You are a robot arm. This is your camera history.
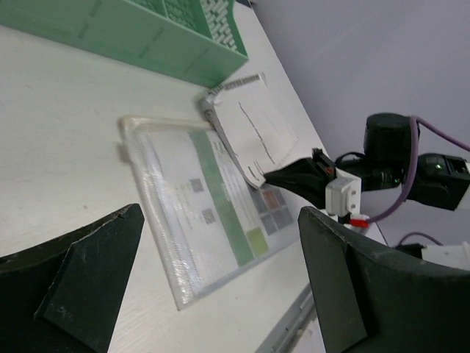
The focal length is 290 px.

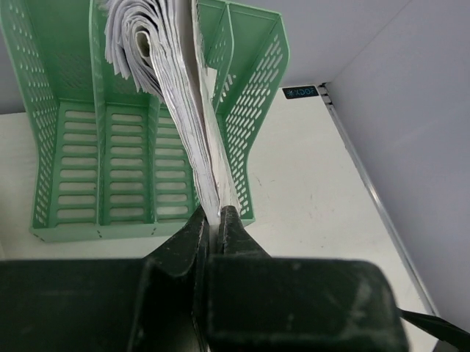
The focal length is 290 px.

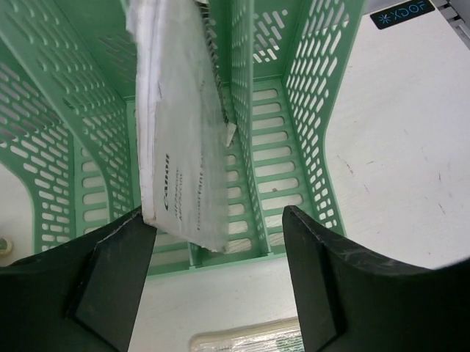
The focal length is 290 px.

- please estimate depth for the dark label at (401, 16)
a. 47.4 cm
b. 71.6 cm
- a
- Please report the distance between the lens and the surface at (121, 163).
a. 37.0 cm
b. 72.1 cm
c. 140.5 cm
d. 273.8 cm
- a
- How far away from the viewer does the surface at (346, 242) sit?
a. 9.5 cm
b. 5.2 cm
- a
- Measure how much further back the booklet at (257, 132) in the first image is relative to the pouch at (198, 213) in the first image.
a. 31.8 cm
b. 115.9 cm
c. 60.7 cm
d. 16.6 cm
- d
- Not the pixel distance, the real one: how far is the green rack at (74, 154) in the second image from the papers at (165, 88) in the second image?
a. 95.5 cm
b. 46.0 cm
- b
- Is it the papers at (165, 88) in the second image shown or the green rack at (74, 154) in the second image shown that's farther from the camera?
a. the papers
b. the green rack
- b
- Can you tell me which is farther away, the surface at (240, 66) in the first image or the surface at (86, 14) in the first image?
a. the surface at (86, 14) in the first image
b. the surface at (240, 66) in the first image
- b
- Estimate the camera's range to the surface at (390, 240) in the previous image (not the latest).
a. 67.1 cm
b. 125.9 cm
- a
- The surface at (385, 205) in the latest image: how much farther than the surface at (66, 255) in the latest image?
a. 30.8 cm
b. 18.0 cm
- a
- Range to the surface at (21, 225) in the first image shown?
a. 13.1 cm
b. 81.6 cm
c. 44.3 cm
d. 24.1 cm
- d
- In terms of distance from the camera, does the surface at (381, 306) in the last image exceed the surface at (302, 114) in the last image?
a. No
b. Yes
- a
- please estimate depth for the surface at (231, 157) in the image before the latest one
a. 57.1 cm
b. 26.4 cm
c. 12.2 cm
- a
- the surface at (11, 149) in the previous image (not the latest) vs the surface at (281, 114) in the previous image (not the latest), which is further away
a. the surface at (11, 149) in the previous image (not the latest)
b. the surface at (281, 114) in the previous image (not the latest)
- b
